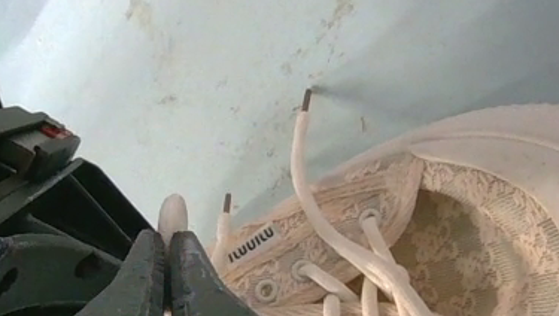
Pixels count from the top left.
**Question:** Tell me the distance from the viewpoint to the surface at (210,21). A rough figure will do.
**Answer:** approximately 360 mm

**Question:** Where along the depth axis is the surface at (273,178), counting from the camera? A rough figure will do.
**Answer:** approximately 330 mm

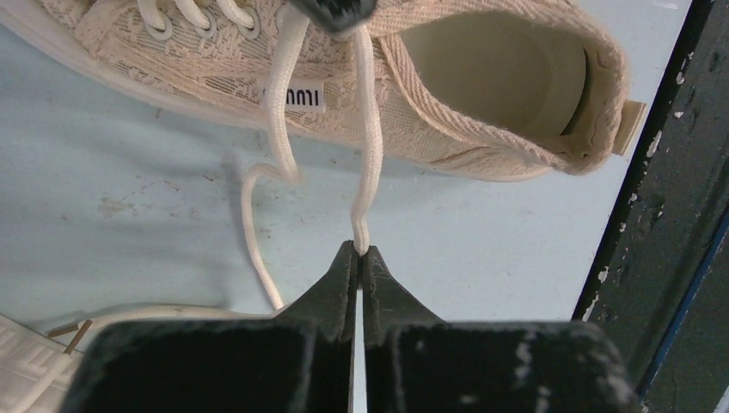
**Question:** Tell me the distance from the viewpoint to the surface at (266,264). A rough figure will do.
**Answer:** approximately 202 mm

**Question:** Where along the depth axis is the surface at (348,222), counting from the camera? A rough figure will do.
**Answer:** approximately 198 mm

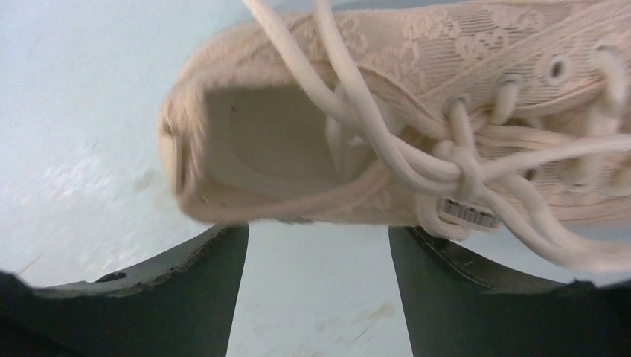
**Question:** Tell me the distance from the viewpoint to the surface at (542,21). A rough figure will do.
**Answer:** approximately 76 mm

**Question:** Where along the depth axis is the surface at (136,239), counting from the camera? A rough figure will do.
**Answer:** approximately 185 mm

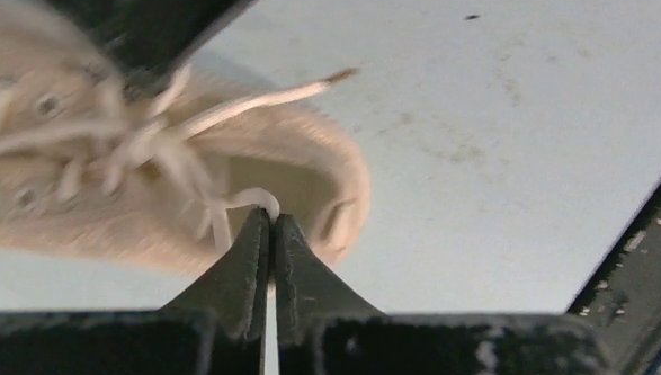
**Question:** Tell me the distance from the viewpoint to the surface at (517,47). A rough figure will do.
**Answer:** approximately 250 mm

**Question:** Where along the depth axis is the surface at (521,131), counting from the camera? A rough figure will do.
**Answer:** approximately 260 mm

